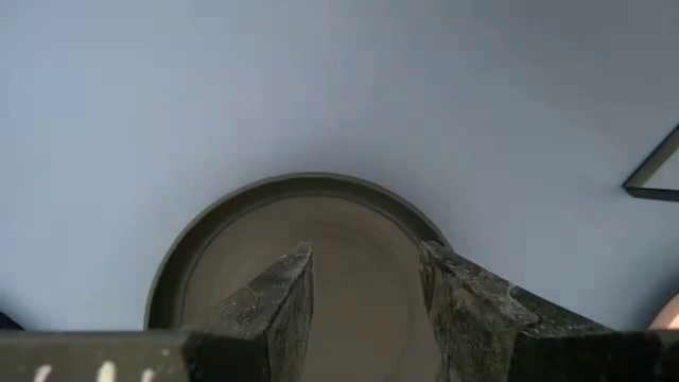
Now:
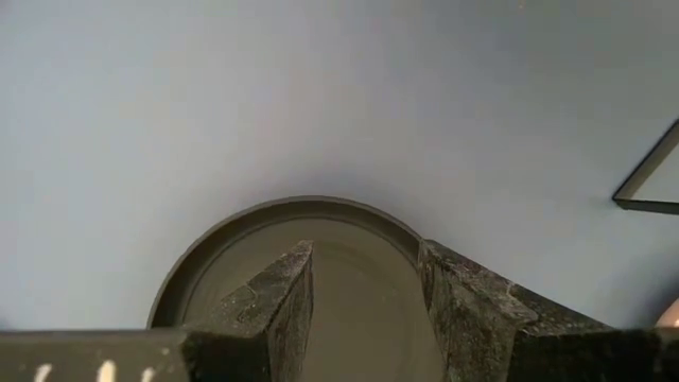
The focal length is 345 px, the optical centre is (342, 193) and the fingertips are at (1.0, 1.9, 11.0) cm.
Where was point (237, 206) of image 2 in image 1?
[236, 182]
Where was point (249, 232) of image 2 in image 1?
[250, 210]
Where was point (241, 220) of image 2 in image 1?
[241, 196]
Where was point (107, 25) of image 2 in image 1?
out of view
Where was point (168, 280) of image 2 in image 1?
[167, 257]
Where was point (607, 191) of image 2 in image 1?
[617, 178]
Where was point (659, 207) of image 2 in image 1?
[669, 195]
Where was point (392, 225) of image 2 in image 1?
[397, 204]
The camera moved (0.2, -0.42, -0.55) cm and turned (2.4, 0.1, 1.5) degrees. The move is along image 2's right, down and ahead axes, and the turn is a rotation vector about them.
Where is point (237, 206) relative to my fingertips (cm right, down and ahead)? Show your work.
Same point in image 1: (236, 182)
Lens distortion: small
Corrected for the turn = (236, 182) rotated by (-2.4, -0.1, -1.5) degrees = (235, 199)
Shift in y = 199 - 206 = -7 px, too small to triangulate
Estimated depth ≈ 21.8 cm
Right of the camera = (x - centre x) · depth / focal length = (237 - 342) · 21.8 / 345 = -6.6 cm
Down from the camera = (y - centre y) · depth / focal length = (206 - 193) · 21.8 / 345 = 0.8 cm
Offset = (right, down, depth) - fingertips = (-6.6, 0.8, 21.8) - (1.0, 1.9, 11.0) = (-7.6, -1.1, 10.8) cm
If I closed now, would that point be between the fingertips? no
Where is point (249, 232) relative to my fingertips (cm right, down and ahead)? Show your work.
Same point in image 1: (250, 210)
Lens distortion: small
Corrected for the turn = (250, 210) rotated by (-2.4, -0.1, -1.5) degrees = (250, 227)
Shift in y = 227 - 232 = -5 px, too small to triangulate
Estimated depth ≈ 21.6 cm
Right of the camera = (x - centre x) · depth / focal length = (249 - 342) · 21.6 / 345 = -5.8 cm
Down from the camera = (y - centre y) · depth / focal length = (232 - 193) · 21.6 / 345 = 2.4 cm
Offset = (right, down, depth) - fingertips = (-5.8, 2.4, 21.6) - (1.0, 1.9, 11.0) = (-6.8, 0.5, 10.6) cm
If I closed now, would that point be between the fingertips? no
